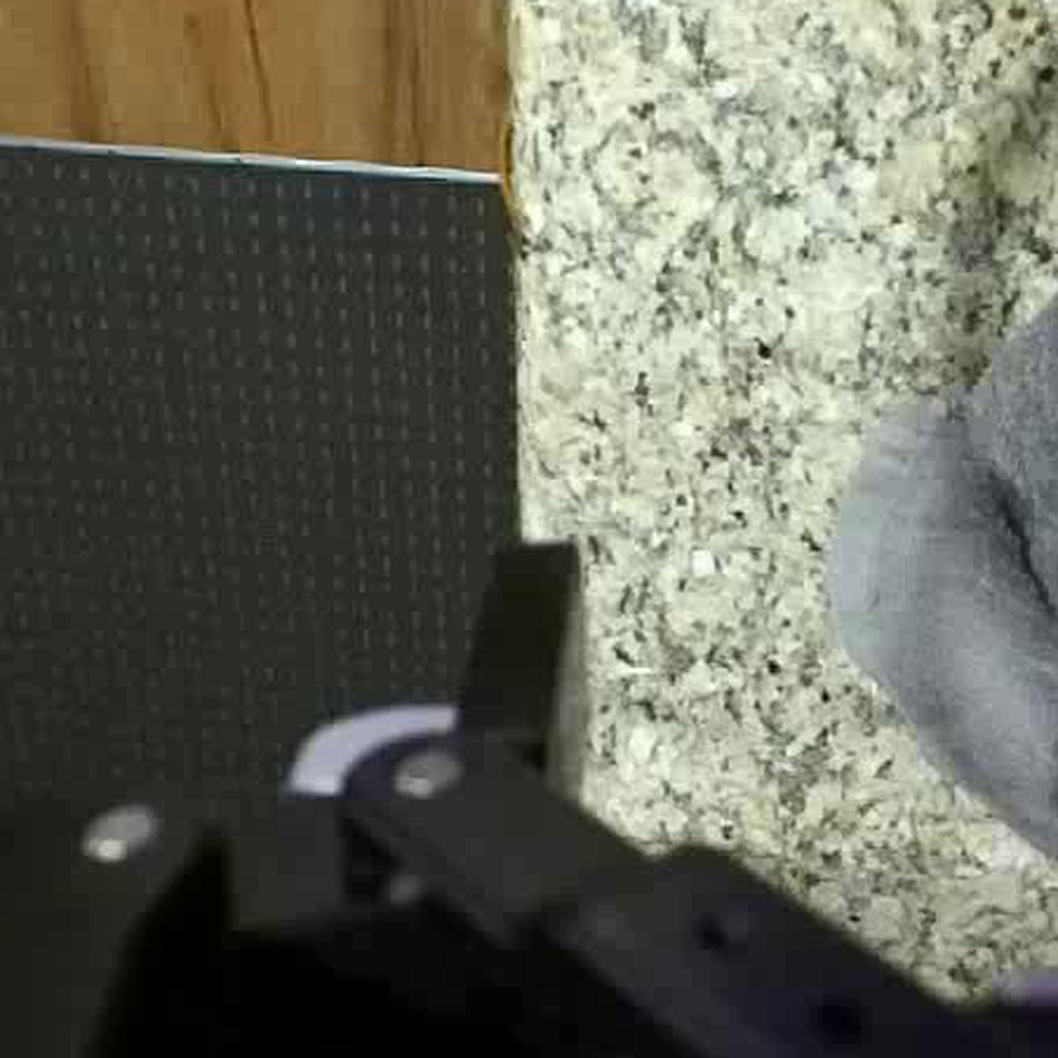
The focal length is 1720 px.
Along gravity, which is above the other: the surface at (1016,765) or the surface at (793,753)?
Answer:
The surface at (1016,765) is higher.
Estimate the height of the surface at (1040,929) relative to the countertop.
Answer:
Its height is 1.8 cm.
